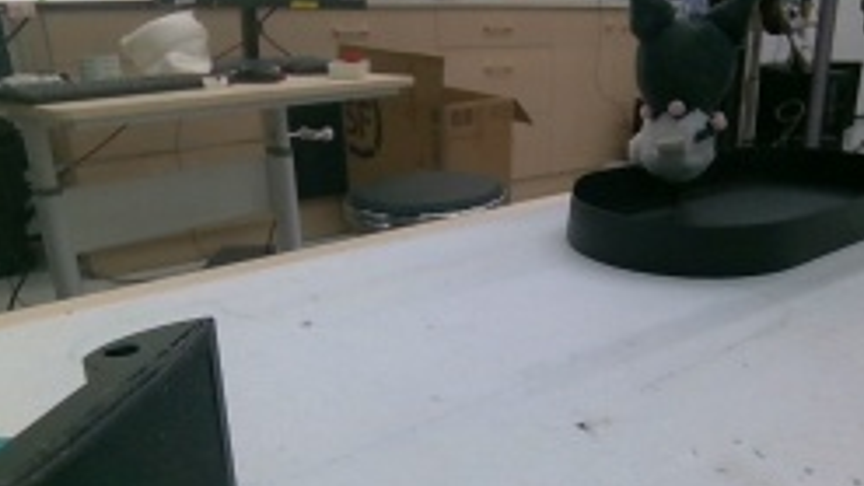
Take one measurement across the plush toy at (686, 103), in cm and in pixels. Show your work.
Physical span ≈ 10.1 cm
Edges: (682, 181), (692, 20)
Span in the image = sqrt((692 - 682)^2 + (181 - 20)^2) = 161 px
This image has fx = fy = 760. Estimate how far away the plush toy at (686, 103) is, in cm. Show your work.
Depth = focal length * physical span / span in the image = 760 * 10.1 / 161 = 47.7 cm
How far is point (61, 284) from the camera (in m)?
1.661
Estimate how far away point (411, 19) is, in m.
2.704
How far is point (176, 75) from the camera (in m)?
1.563
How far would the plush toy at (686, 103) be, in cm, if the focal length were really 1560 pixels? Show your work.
Depth = focal length * physical span / span in the image = 1560 * 10.1 / 161 = 97.9 cm
